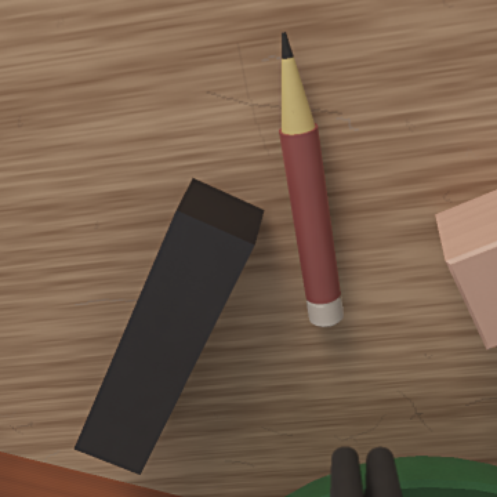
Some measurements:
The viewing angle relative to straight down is 29°.
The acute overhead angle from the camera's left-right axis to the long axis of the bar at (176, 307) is 67°.
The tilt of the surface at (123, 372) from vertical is 90°.
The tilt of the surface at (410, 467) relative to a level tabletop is 62°.
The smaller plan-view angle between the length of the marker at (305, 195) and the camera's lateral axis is 80°.
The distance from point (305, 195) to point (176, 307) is 2.0 in.
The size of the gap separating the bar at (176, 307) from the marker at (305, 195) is 0.4 in.
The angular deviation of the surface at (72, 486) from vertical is 71°.
